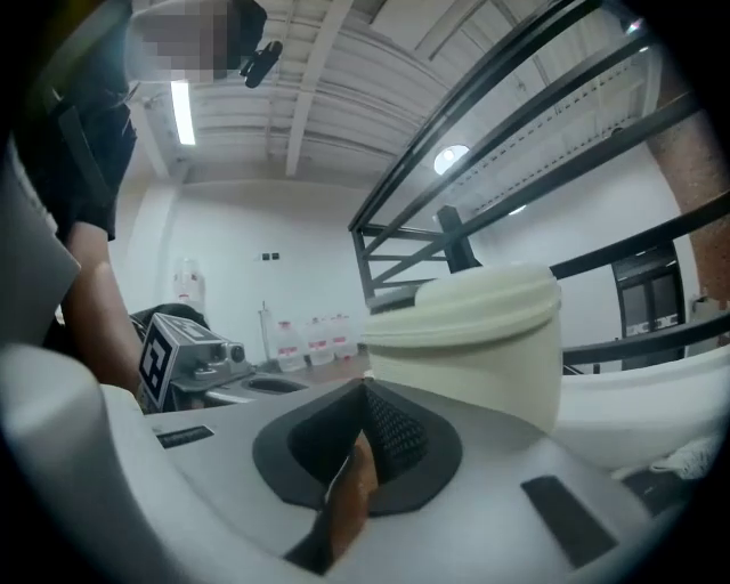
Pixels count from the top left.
What is the depth value of the spot at 265,225?
about 2.21 meters
Find the real distance, not the image one, between the spot at 228,329 and the spot at 265,225.
about 1.49 meters
What is the true 3D distance from the spot at 429,219 to the spot at 429,171?
about 1.07 meters
How far is it from the spot at 217,236 over to the spot at 333,311?
about 1.95 meters
I want to know how far the spot at 333,311 is from the camera.
about 2.30 meters
